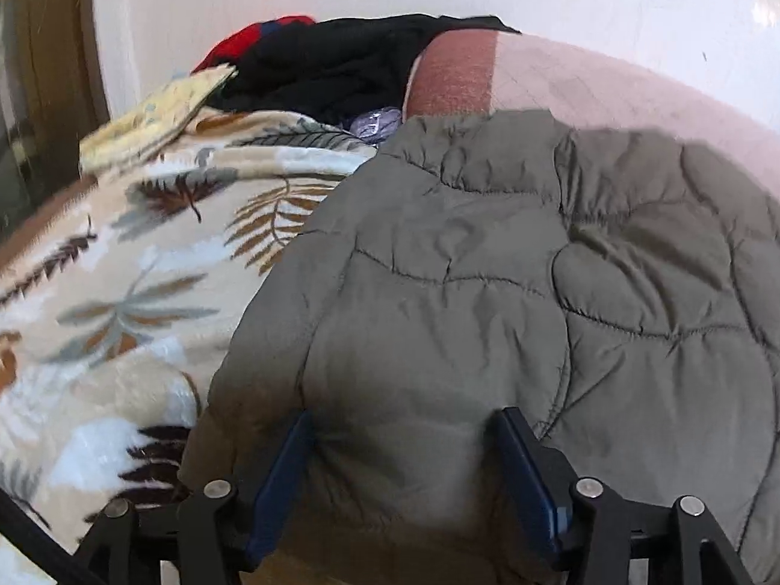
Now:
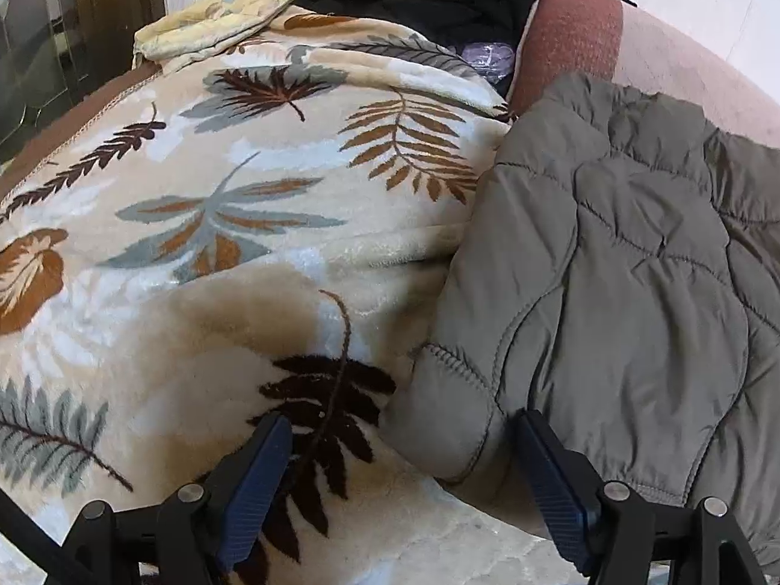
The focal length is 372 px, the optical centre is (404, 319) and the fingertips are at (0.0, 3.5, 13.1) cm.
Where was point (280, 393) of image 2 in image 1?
[145, 455]
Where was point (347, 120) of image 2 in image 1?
[234, 215]
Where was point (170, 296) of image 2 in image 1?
[73, 382]
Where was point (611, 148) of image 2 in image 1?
[437, 185]
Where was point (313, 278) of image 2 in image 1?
[173, 362]
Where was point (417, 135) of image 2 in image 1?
[295, 218]
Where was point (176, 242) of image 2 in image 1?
[94, 341]
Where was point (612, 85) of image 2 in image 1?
[450, 119]
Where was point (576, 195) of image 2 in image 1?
[356, 244]
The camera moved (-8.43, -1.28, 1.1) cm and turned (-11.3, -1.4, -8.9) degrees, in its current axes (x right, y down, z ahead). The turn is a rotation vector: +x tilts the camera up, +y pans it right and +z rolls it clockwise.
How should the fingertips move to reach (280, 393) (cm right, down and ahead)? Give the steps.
Same point in image 1: (145, 455)
Lens distortion: too large to triangulate
Estimated depth ≈ 15.0 cm
Right of the camera ≈ -5.3 cm
Down from the camera ≈ 3.1 cm
Offset = (right, down, depth) - fingertips = (-5.3, 3.1, 15.0) - (0.0, 3.5, 13.1) = (-5.3, -0.4, 1.9) cm
Between the fingers? no
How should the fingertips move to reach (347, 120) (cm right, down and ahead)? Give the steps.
Same point in image 1: (234, 215)
Lens distortion: too large to triangulate
Estimated depth ≈ 28.8 cm
Right of the camera ≈ -5.0 cm
Down from the camera ≈ -17.4 cm
Offset = (right, down, depth) - fingertips = (-5.0, -17.4, 28.8) - (0.0, 3.5, 13.1) = (-5.0, -20.9, 15.7) cm
Between the fingers? no
